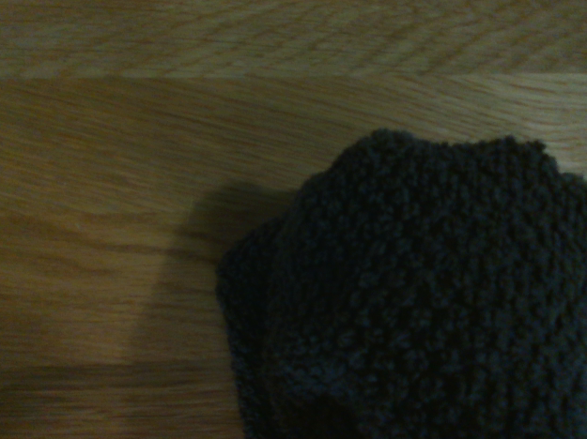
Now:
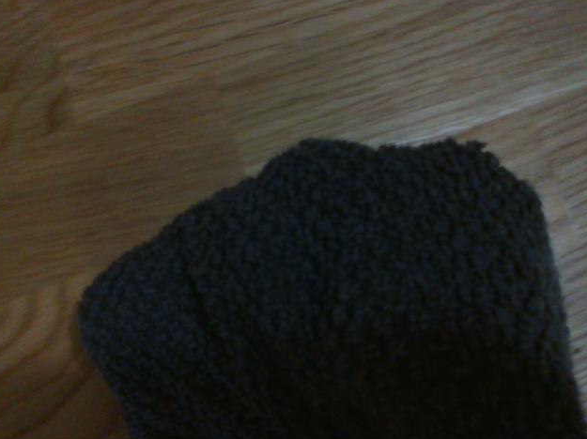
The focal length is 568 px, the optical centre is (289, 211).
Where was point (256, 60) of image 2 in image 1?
out of view
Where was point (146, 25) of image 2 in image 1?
out of view
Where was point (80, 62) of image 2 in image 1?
out of view
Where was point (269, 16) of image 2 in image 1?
out of view
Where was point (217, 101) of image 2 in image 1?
out of view
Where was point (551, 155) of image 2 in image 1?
out of view
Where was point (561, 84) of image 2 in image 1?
out of view
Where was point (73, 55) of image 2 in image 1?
out of view
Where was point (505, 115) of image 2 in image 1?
out of view
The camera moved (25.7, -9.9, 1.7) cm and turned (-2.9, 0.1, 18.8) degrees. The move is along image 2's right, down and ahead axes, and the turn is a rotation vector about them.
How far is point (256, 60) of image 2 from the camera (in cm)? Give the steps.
In image 1: out of view, so can't triangulate
Depth by eye: about 19.6 cm
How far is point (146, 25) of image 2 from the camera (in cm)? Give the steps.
In image 1: out of view, so can't triangulate
Depth by eye: about 19.9 cm
